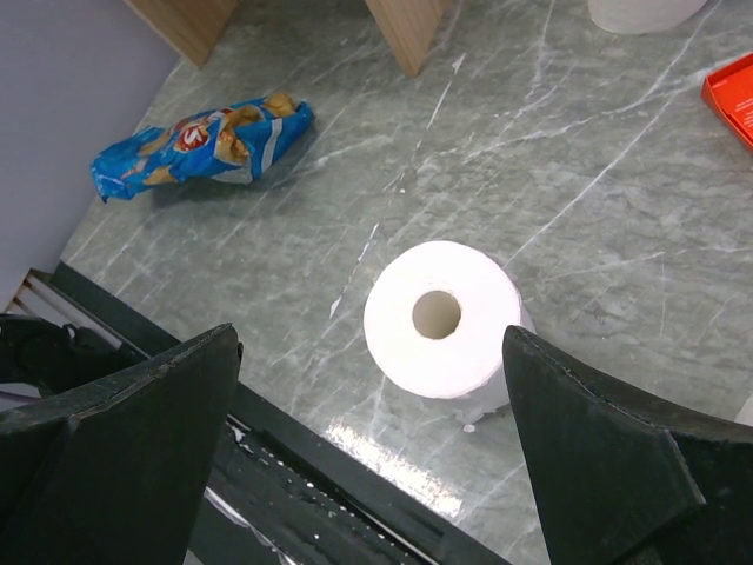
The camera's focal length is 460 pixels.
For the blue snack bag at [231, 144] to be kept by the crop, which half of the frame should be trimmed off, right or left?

right

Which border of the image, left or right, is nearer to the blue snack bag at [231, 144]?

left

